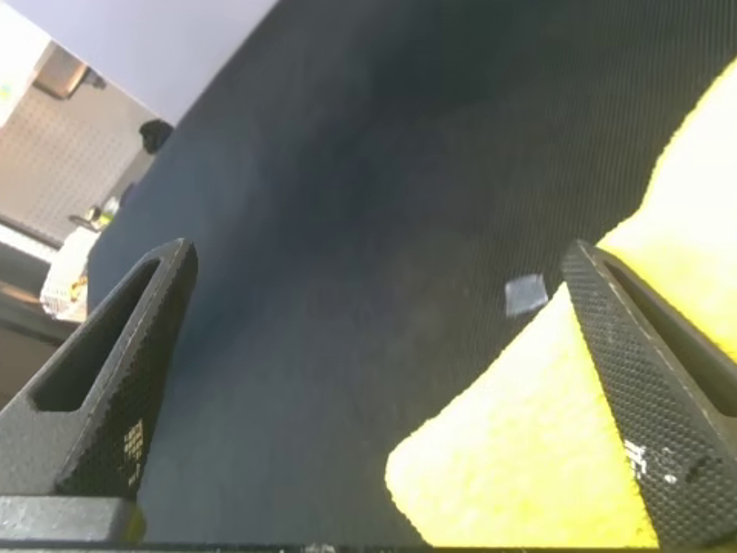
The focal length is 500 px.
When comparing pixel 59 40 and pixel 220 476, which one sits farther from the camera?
pixel 59 40

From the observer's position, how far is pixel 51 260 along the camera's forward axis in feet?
7.67

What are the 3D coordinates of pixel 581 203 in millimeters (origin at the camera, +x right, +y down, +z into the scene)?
(84, -29, 201)

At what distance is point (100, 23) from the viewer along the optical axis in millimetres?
498

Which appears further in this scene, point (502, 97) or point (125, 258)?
point (125, 258)

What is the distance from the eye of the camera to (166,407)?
324 mm

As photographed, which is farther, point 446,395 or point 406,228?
point 406,228

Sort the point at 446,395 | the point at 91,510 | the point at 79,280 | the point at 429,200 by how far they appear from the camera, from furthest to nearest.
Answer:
the point at 79,280, the point at 429,200, the point at 446,395, the point at 91,510

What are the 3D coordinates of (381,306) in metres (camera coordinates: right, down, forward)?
(0.006, 0.015, 0.243)

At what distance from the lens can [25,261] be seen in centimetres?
225.4

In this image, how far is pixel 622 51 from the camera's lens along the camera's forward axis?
222 mm

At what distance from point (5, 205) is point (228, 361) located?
2.44m

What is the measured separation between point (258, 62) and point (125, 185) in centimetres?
213.6

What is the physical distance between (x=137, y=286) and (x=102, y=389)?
0.093 feet

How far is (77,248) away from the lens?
1903 millimetres

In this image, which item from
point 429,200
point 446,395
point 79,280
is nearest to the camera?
point 446,395

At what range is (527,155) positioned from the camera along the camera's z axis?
0.753ft

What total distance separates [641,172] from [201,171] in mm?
377

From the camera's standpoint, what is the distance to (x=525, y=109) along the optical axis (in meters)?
0.24

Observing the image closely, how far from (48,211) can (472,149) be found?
254.2 centimetres

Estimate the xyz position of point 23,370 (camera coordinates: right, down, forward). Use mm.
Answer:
(-1518, 416, 2100)

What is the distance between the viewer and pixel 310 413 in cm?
24.1

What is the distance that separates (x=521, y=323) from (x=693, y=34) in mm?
135
